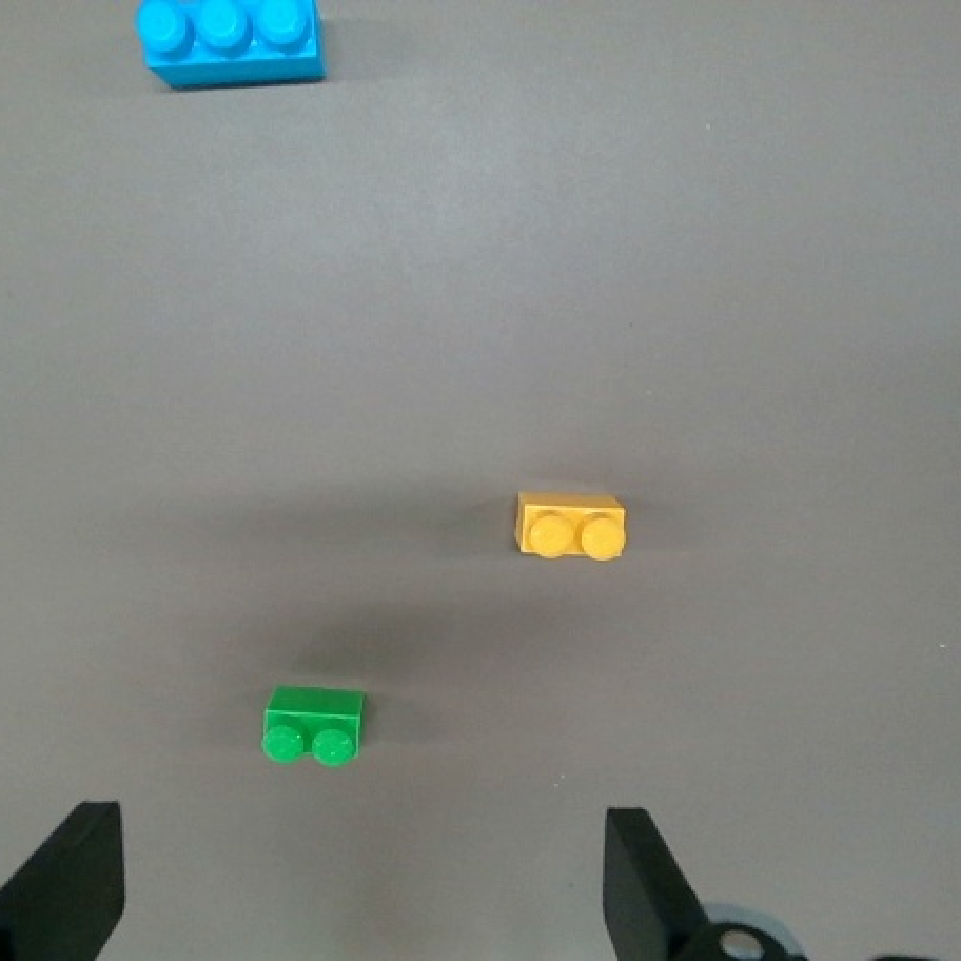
Input: Pushing the blue three-stud brick at [205, 43] rightward: does that bring it nearer the image centre?
Output: Yes
Input: If the green brick at [308, 721] is tapped gently on its left side as the camera sees it, so it shifts a bit, are the yellow block at [555, 525] and the green brick at [308, 721] further apart or closer together afterwards?
Output: Closer together
Input: If this photo were rotated 180 degrees, would the green brick at [308, 721] end up right of centre?
Output: Yes
Input: If the gripper pulled the yellow block at [555, 525] sideways toward itself, which way would the yellow block at [555, 525] slide, right or left, from the camera's view?
Output: Left
Input: If every pixel's y were replaced by height minus y, which side would the blue three-stud brick at [205, 43] land on, left or right?
Output: Left
